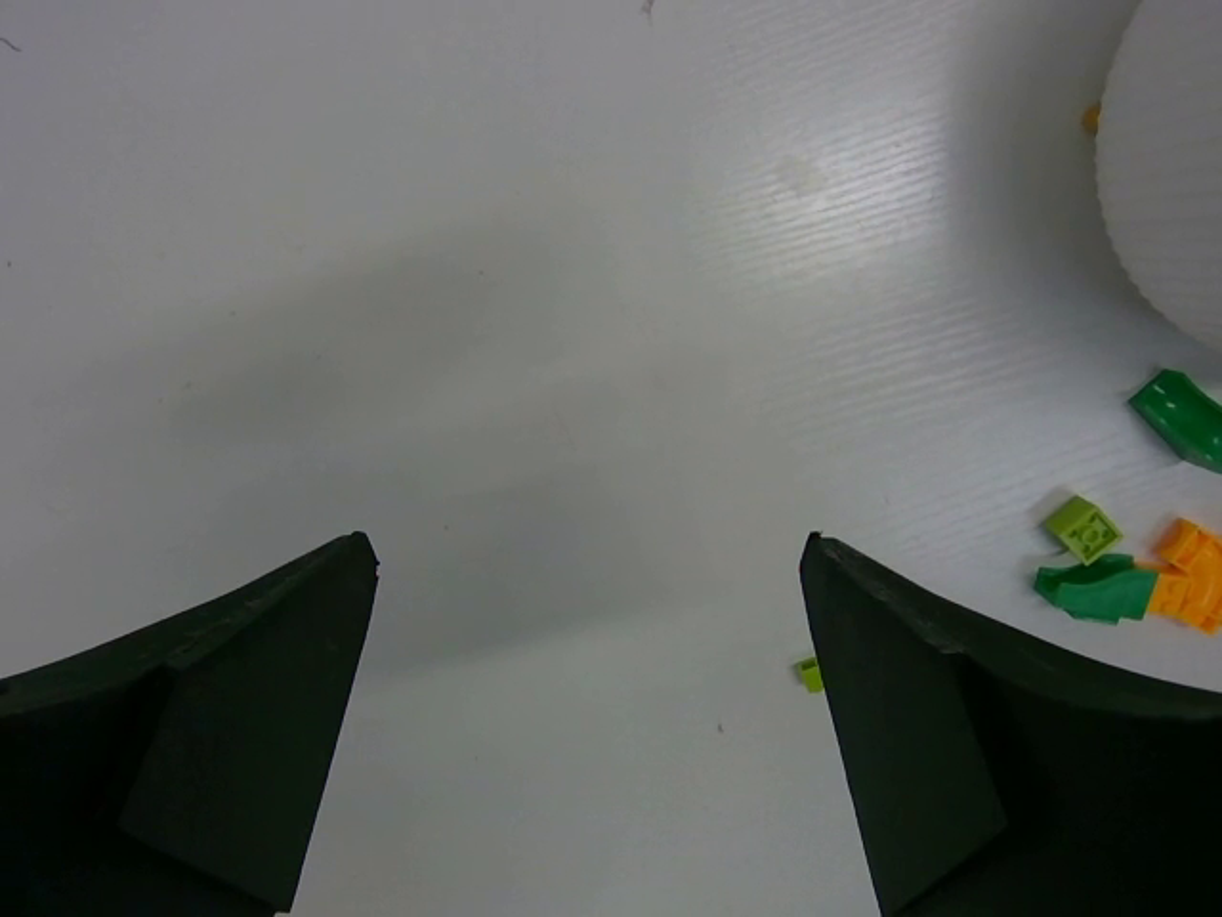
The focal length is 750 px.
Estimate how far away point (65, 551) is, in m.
0.287
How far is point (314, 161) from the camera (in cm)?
24.6
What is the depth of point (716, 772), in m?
0.301
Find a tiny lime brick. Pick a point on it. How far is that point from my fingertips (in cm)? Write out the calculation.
Where the fingertips would meet: pixel (584, 552), depth ~ 14.9 cm
Tiny lime brick: pixel (1079, 524), depth ~ 25.9 cm
Forward = object depth - fingertip depth = 25.9 - 14.9 = 11.0 cm
Right of the fingertips ~ 16.8 cm
Down from the fingertips ~ 0.4 cm
Distance = sqrt(forward**2 + right**2 + down**2) = sqrt(11.0**2 + 16.8**2 + 0.4**2) = 20.1 cm
